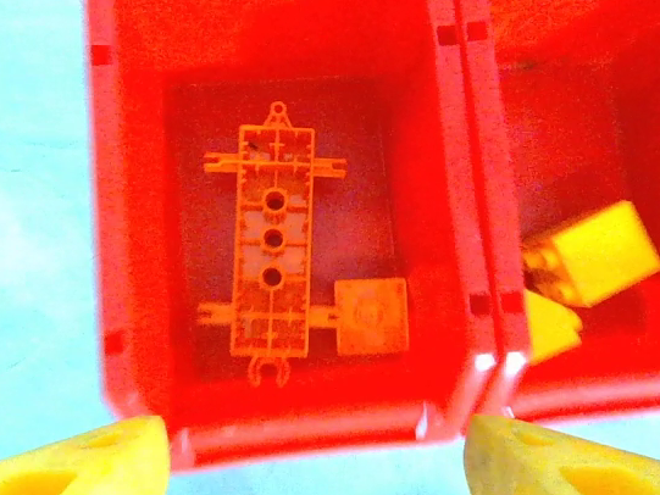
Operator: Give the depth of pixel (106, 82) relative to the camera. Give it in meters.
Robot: 0.146 m
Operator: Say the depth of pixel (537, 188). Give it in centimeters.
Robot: 23.5 cm
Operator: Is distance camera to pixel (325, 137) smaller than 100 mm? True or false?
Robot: False
